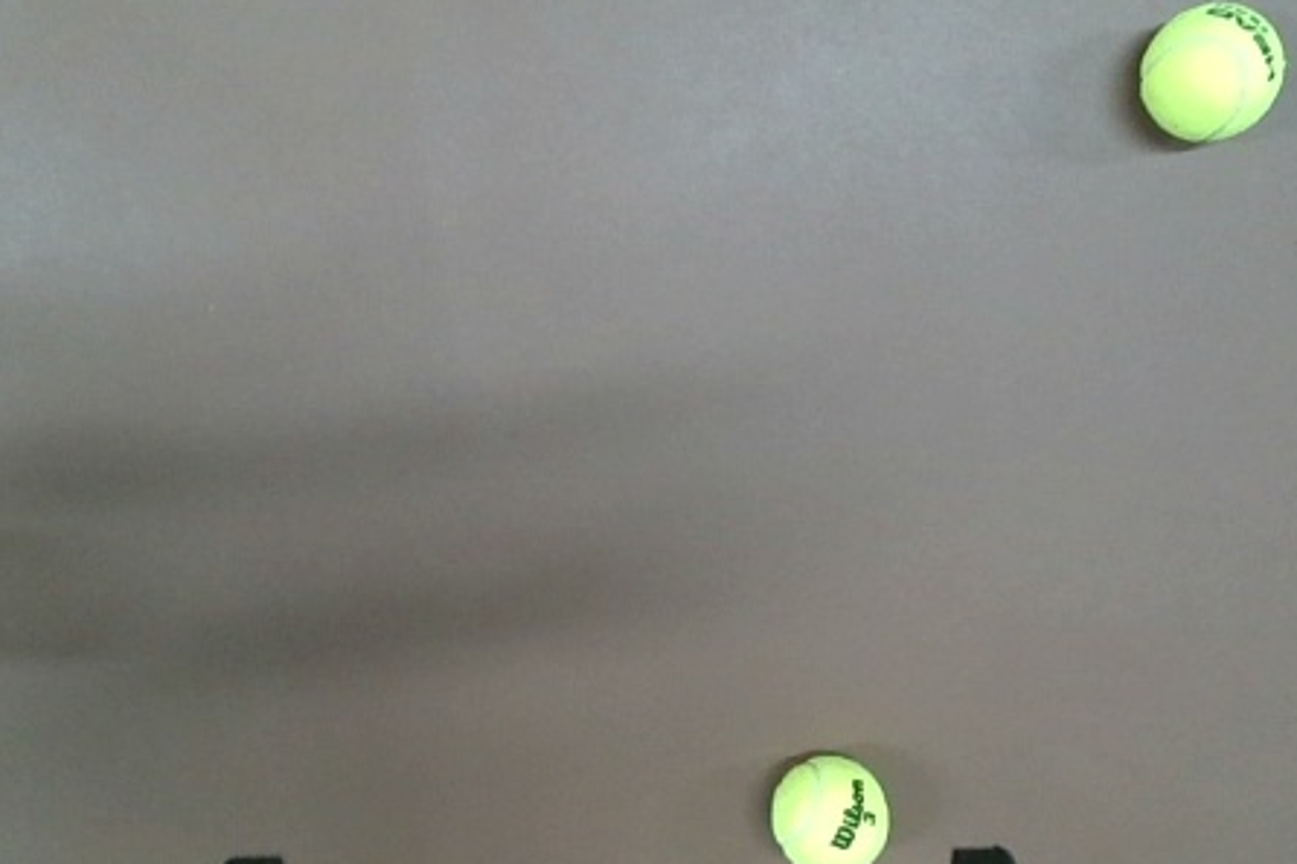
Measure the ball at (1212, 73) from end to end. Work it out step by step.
Actual size ≈ 6.5 cm
Endpoints: (1212, 4), (1212, 141)
Size in the image = 141 - 4 = 137 px
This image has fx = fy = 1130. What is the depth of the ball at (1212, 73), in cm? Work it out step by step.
Depth = focal length * actual size / size in the image = 1130 * 6.5 / 137 = 53.6 cm
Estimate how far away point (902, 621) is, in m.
0.668
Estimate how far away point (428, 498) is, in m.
0.655
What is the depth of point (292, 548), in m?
0.663
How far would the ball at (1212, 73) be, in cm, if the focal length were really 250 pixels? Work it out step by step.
Depth = focal length * actual size / size in the image = 250 * 6.5 / 137 = 11.9 cm
